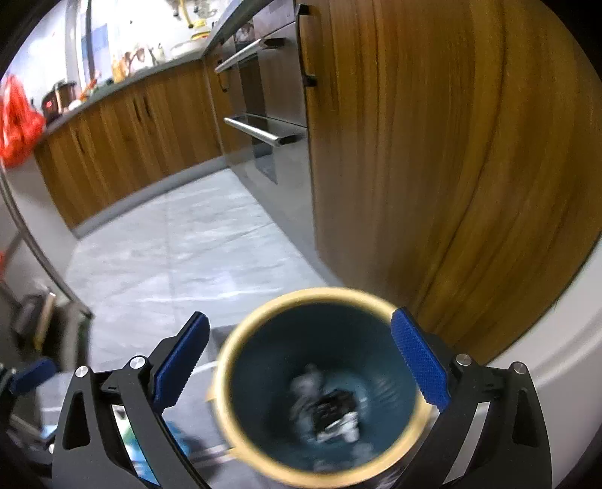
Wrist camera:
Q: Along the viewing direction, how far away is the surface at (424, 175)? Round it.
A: The camera is 21cm from the surface at (424, 175).
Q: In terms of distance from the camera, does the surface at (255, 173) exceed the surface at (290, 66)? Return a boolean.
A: True
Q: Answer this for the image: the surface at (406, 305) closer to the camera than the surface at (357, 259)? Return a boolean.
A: True
